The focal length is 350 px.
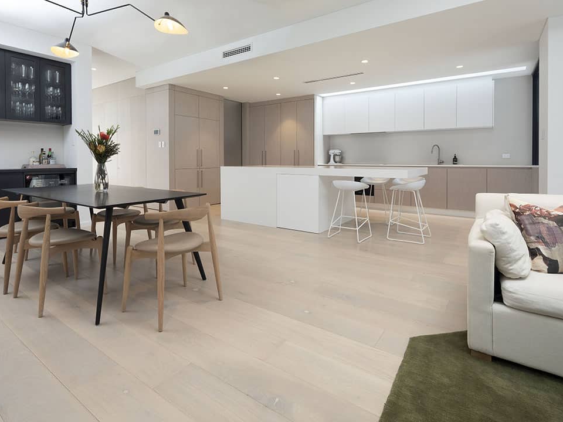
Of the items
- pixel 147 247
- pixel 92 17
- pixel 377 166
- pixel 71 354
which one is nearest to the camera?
pixel 71 354

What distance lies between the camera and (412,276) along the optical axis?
293 cm

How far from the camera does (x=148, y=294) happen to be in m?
2.54

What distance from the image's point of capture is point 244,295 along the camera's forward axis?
252 centimetres

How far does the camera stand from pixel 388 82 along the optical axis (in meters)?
6.40

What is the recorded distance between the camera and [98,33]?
510 cm

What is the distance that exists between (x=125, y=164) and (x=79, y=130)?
102 inches

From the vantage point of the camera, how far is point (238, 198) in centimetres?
546

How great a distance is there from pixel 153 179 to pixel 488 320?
675 cm

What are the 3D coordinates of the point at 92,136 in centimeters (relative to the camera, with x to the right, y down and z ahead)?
(-166, -66, 304)

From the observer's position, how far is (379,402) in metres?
1.40

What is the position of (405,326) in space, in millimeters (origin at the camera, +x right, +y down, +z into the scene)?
(738, 685, 2047)

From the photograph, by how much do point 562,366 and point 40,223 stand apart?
3.59m

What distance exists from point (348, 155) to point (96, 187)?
5.83 meters

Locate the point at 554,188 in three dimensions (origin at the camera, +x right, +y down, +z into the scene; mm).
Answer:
(3001, -248, 3777)

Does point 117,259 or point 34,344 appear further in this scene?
point 117,259

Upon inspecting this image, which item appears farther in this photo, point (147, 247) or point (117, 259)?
point (117, 259)

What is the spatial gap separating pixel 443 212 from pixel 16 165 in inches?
272

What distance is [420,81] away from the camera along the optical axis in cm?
635

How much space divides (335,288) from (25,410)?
1.93 metres

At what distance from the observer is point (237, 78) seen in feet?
20.4

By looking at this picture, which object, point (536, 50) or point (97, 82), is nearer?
point (536, 50)

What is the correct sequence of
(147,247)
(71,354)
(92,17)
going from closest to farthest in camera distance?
(71,354) → (147,247) → (92,17)
